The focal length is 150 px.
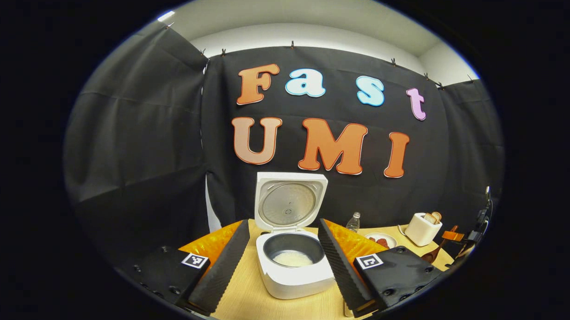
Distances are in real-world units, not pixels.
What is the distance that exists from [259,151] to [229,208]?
54.7 cm

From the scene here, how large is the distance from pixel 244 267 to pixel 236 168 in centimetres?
67.1

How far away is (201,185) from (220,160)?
0.23 metres

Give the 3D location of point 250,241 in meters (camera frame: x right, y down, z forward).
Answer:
(-0.164, 0.444, 0.598)

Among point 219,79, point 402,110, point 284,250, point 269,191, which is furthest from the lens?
point 219,79

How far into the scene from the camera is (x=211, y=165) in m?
0.92

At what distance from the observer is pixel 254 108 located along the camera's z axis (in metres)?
0.81

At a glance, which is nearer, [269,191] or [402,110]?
[269,191]

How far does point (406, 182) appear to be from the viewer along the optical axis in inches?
27.47

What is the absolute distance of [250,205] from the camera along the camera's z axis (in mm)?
920

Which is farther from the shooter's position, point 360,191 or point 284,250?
point 360,191

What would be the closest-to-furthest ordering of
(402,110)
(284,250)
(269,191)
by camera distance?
(269,191)
(284,250)
(402,110)

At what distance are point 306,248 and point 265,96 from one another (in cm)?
88.1

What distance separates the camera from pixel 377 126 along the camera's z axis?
27.76 inches

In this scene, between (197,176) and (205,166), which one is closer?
(197,176)

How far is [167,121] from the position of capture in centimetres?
56.3

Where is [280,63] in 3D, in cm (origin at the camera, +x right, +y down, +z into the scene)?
(-2.8, -69.2, 75.2)

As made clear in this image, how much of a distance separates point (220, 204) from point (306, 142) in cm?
76.2

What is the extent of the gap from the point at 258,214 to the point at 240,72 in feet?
3.12

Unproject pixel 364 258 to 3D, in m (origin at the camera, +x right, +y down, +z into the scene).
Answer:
(0.050, 0.069, 0.062)

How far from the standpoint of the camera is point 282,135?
0.79 metres

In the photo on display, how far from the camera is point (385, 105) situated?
68.3 cm

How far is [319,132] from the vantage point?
2.463ft
